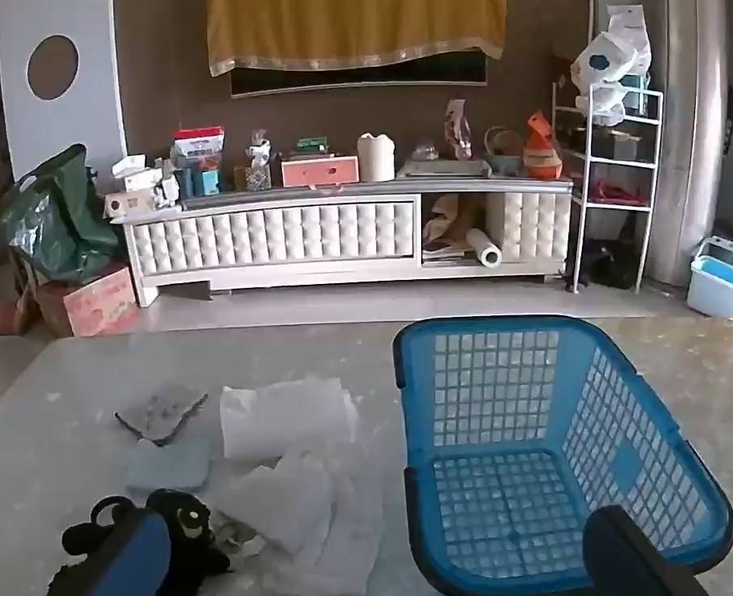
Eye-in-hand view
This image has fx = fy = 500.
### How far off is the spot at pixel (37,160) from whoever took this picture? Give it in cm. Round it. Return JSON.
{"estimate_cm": 187}

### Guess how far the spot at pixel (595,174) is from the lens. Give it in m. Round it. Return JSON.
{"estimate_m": 1.62}

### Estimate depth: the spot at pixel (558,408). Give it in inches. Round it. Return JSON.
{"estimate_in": 15}

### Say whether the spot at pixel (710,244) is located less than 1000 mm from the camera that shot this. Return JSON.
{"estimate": false}

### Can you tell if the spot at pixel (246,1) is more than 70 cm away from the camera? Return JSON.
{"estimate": true}

